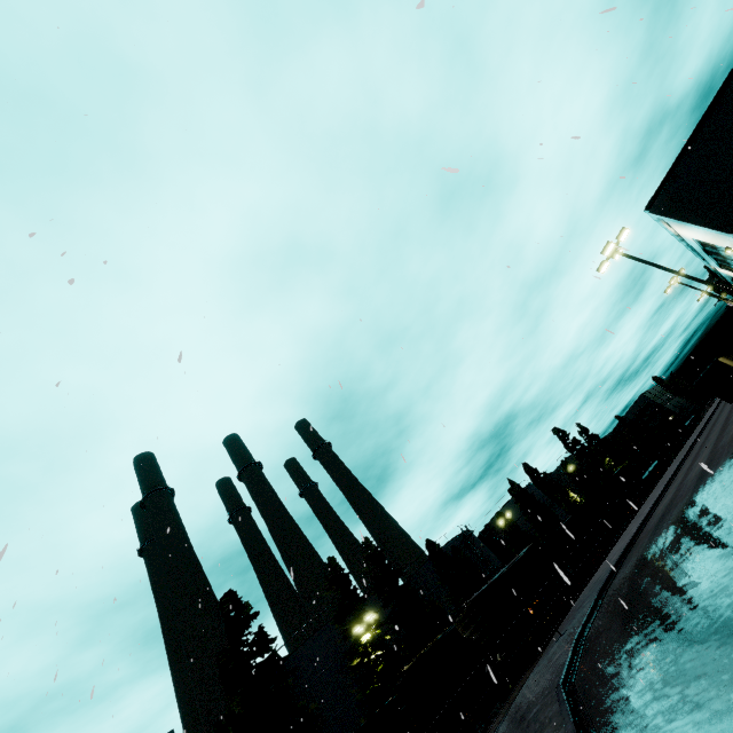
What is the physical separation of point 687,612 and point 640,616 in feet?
13.8

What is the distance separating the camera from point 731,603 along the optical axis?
8.26 meters

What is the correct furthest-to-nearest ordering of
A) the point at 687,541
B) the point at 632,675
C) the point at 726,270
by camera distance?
the point at 726,270 > the point at 687,541 > the point at 632,675

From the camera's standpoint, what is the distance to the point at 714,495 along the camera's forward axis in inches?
695

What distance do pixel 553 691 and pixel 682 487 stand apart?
22761 mm

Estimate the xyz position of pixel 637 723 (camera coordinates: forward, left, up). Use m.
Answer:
(7.81, -5.77, -7.60)

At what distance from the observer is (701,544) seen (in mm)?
13523

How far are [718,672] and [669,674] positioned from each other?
6.75 feet

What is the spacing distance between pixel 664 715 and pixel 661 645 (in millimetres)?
3404

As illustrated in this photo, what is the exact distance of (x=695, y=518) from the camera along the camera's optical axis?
17.4m

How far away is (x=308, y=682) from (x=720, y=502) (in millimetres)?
35577

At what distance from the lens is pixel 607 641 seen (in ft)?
47.3

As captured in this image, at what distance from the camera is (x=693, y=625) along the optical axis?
9023mm

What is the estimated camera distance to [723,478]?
18.6 meters

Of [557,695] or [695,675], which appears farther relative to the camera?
[557,695]

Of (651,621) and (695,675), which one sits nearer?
(695,675)

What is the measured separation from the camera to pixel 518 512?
64250 millimetres

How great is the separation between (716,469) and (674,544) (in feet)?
27.0

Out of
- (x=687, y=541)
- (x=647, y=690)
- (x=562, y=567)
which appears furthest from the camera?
(x=562, y=567)

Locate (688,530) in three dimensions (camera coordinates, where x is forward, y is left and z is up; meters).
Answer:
(16.75, -14.73, -7.51)

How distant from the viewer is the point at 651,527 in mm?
26609

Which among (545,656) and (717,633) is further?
(545,656)

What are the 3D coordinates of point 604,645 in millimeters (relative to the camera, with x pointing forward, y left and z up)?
(14484, -9392, -11022)
